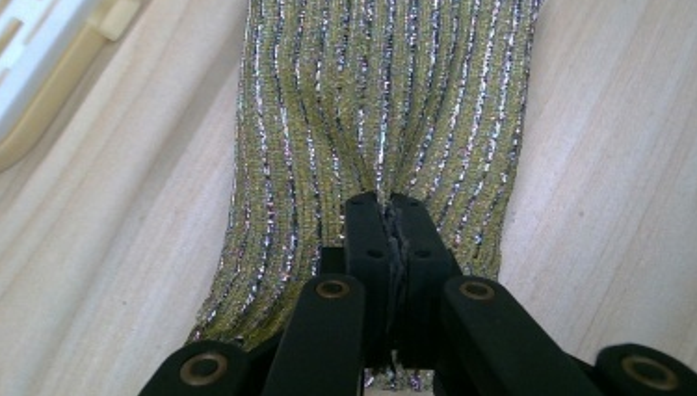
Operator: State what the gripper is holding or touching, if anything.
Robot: It is pinching an olive-gold knitted fabric with sparkly silver stripes.
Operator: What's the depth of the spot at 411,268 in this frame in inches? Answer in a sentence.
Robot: The photo places the spot at 411,268 at a depth of 3.1 in.
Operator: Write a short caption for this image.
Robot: Gripper pinching glittery striped fabric
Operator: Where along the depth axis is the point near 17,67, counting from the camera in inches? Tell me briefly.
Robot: The point near 17,67 sits 5.3 in from the camera.
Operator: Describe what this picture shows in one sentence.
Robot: A black robotic gripper pinches a ribbed, olive-gold knitted fabric with glittery silver stripes on a pale wood-grain surface, with part of a white and cream plastic object in the top left corner.
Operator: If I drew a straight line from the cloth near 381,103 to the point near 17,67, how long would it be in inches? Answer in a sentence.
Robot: The vector from the cloth near 381,103 to the point near 17,67 has a length of 4.8 in.
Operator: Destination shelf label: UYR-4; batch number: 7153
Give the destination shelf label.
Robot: UYR-4
